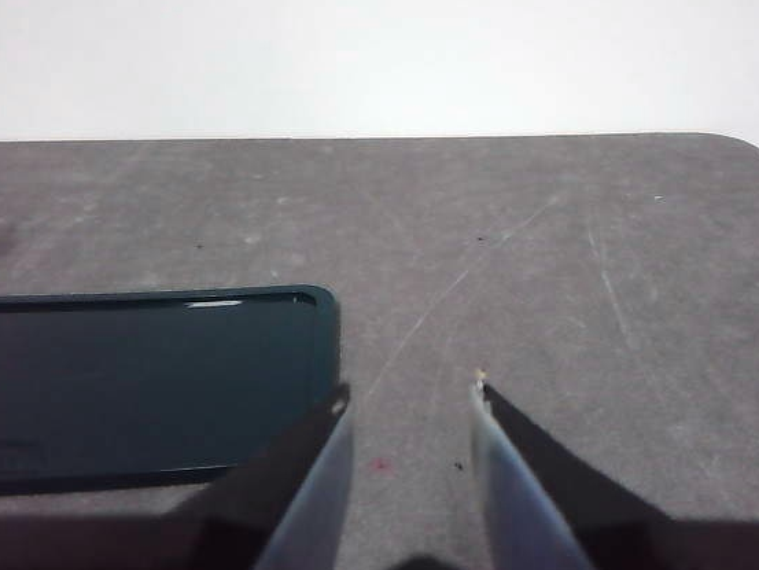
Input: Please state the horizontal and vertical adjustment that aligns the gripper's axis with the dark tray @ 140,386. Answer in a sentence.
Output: The in-plane displacement from the gripper axis to the dark tray @ 140,386 amounts to 0.148 meters left and 0.104 meters down.
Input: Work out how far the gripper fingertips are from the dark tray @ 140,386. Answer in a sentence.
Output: Measured from the fingertips, the dark tray @ 140,386 is 0.261 meters away.
